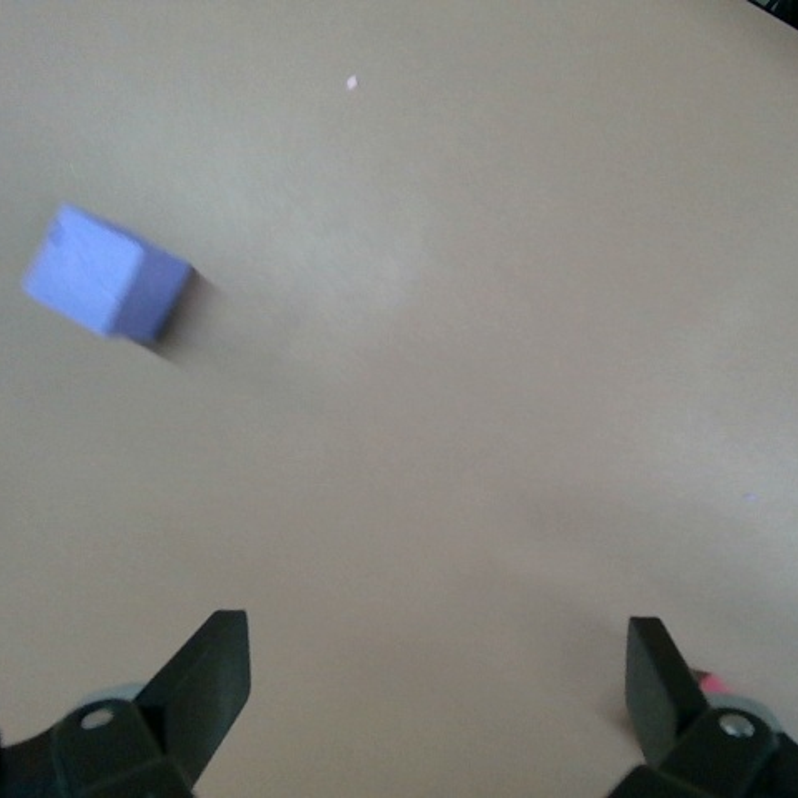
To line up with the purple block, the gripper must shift left.
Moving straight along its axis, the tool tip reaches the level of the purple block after 244 millimetres.
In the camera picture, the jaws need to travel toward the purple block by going up.
